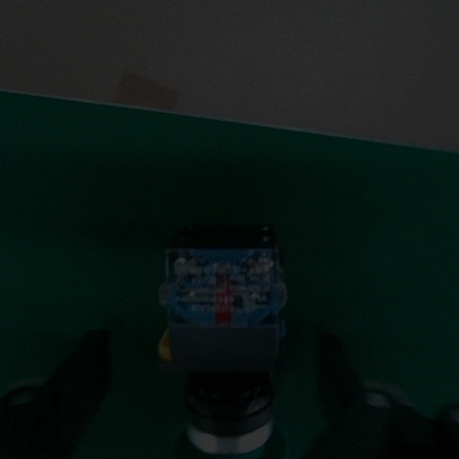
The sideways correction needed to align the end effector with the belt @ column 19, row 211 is 2.6 inches to the left.
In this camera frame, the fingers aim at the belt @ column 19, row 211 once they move up.
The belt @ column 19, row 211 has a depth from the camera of 5.8 inches.
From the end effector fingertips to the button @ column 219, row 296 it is 2.1 inches.
